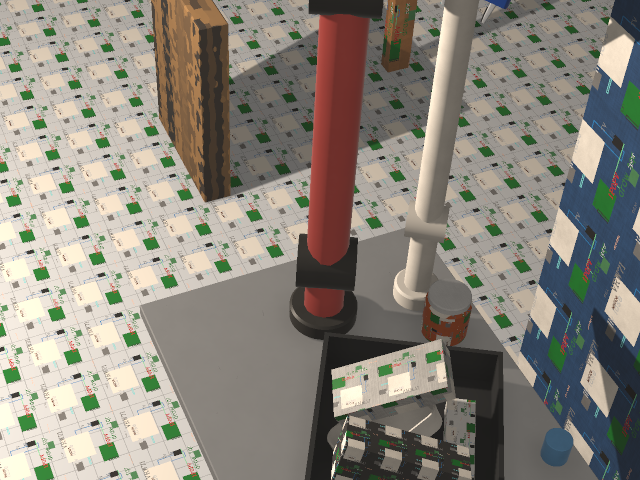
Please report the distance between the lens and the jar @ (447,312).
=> 6.3 feet
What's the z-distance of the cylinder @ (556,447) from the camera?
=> 5.9 feet
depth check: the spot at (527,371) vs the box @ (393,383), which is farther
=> the spot at (527,371)
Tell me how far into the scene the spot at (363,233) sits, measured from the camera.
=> 10.5 feet
